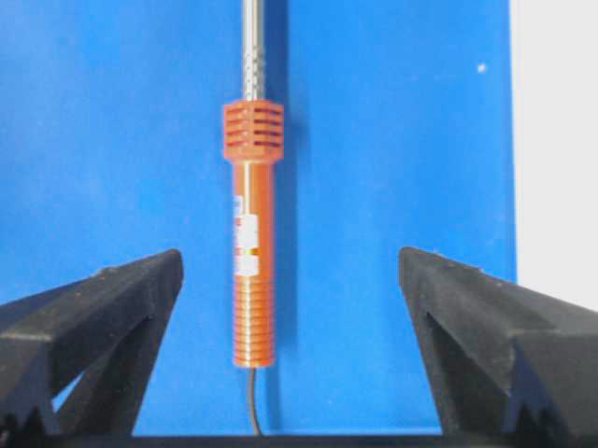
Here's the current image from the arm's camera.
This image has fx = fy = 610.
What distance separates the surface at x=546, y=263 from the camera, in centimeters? 25.9
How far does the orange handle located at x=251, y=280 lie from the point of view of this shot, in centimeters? 24.1
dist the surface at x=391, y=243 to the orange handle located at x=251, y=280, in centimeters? 6.2
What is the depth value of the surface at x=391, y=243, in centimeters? 25.8
